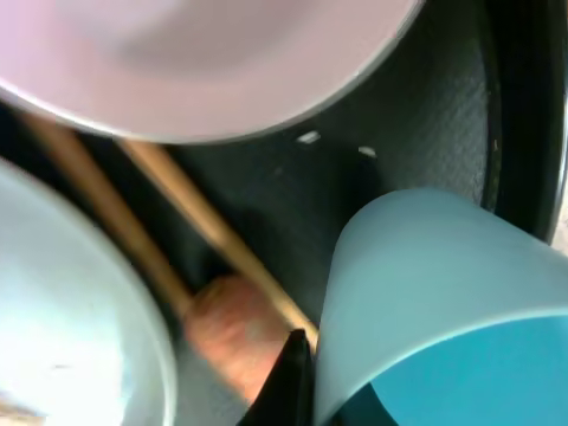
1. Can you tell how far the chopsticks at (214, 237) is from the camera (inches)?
5.4 in
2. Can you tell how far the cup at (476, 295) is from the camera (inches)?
2.6 in
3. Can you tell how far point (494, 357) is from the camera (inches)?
4.4 in
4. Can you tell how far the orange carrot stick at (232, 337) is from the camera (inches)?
5.1 in
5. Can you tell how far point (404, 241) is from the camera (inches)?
3.9 in
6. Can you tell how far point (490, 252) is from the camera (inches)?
3.2 in
